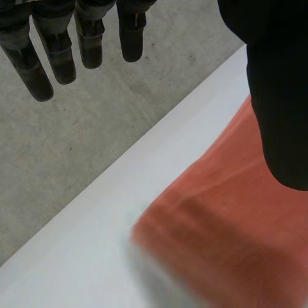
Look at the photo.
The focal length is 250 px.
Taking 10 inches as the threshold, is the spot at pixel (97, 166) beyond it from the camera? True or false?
true
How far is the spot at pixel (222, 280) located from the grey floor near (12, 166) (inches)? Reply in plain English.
Around 21.3 inches.
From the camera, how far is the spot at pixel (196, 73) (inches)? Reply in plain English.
28.8 inches.
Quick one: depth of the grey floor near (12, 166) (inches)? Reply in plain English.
About 22.5 inches from the camera.
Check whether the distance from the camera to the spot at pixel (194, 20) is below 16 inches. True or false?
false
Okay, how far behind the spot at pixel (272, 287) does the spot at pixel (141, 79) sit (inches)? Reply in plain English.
19.5 inches behind.
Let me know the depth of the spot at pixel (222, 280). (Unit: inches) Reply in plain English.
7.8 inches, roughly.
